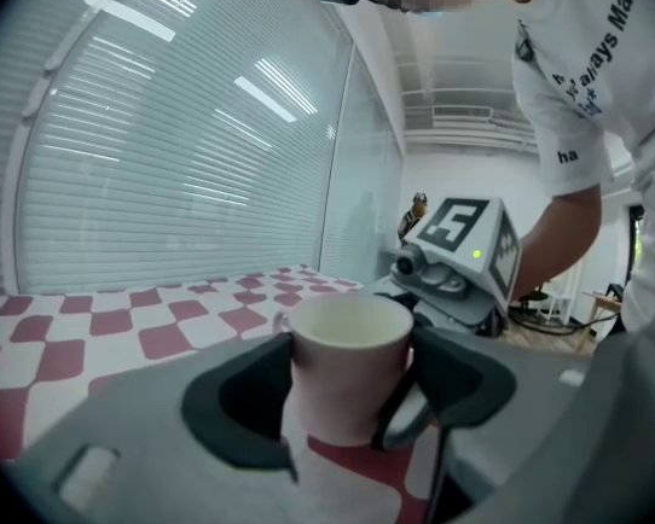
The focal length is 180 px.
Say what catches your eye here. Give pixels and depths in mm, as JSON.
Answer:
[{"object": "cup", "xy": [346, 351], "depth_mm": 71}]

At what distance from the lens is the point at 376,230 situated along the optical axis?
197.7 cm

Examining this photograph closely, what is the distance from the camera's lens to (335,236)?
121.6 cm

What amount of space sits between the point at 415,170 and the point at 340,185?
2560mm

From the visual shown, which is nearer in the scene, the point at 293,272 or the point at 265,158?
the point at 265,158

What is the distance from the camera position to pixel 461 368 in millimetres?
58

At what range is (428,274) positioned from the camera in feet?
0.41

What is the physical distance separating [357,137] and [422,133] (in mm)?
2192

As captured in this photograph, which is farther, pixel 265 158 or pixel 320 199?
pixel 320 199

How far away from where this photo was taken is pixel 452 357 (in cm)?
6.1

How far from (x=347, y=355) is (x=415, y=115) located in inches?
154.51

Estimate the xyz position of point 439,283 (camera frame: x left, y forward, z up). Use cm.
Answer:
(-7.7, 11.3, -1.6)

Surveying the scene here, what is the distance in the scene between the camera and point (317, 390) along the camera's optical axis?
79 mm

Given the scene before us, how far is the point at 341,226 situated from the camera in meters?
1.26

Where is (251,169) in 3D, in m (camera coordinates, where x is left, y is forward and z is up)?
(0.280, 0.590, 0.327)

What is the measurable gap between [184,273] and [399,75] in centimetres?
360.4

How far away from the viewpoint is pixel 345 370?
7.3 cm

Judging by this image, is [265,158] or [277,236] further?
[277,236]
